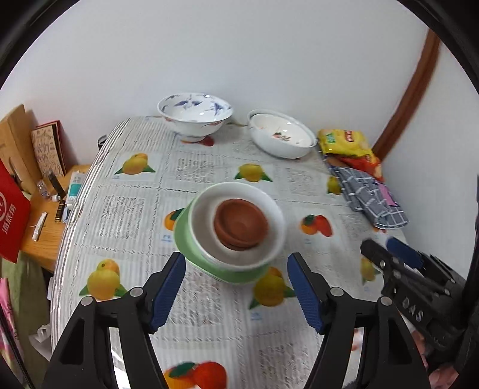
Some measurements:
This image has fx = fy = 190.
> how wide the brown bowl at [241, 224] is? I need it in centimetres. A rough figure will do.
roughly 7 centimetres
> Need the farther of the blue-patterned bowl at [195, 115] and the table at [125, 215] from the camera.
the blue-patterned bowl
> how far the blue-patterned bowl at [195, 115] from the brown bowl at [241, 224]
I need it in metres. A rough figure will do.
roughly 0.36 metres
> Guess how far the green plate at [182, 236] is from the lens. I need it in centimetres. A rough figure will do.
roughly 23 centimetres
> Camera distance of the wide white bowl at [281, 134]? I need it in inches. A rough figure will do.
roughly 20 inches
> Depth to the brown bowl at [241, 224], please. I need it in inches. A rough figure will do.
roughly 10 inches
